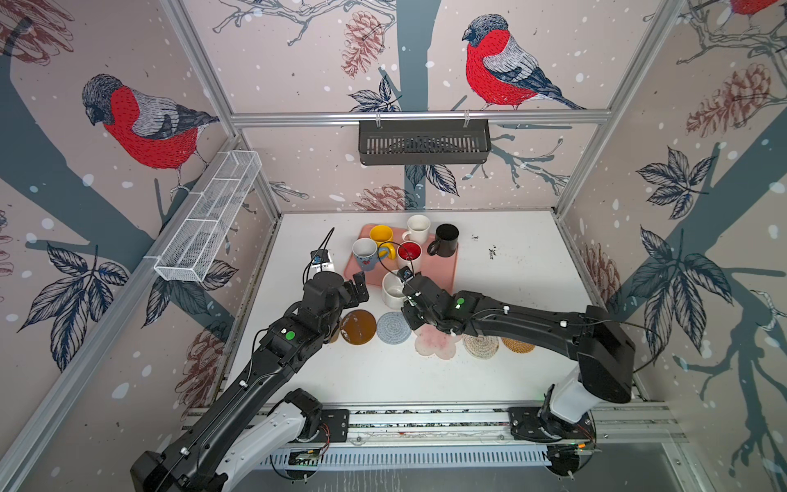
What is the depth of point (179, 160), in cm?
76.8
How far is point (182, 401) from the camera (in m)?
0.75
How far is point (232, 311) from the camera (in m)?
0.98
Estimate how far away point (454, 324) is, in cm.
57.8
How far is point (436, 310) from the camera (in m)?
0.61
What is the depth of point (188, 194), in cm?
77.6
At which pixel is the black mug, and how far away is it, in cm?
(445, 243), 104.3 cm
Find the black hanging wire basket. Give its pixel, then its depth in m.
(381, 143), 0.963 m
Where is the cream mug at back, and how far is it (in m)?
(418, 225), 1.097 m
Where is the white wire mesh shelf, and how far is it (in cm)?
(189, 255), 70.9 cm
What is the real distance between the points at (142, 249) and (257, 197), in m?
0.54
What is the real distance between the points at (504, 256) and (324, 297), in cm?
76.2
